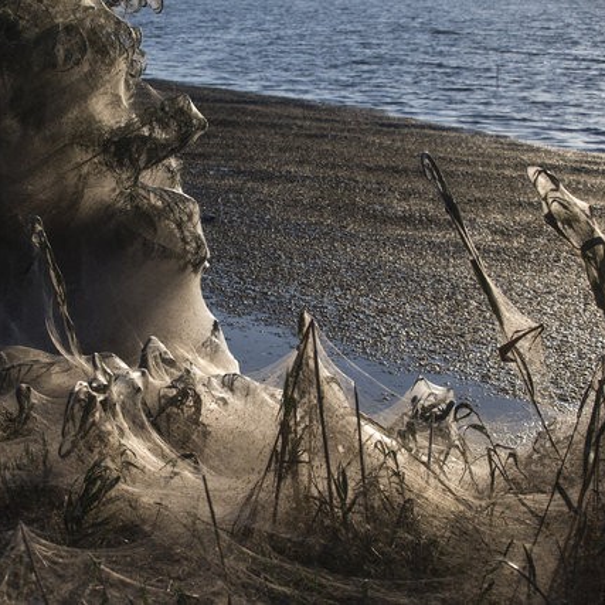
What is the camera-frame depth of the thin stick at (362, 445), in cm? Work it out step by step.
Edge pixels: (355, 385), (368, 523)
Real size across the line of sight ≈ 35.0 cm
Size in the image = √((368 − 355)² + (523 − 385)²) = 139 px
Focal length ≈ 1130 px
Depth = focal length × real size / size in the image = 1130 × 35.0 / 139 = 284.5 cm
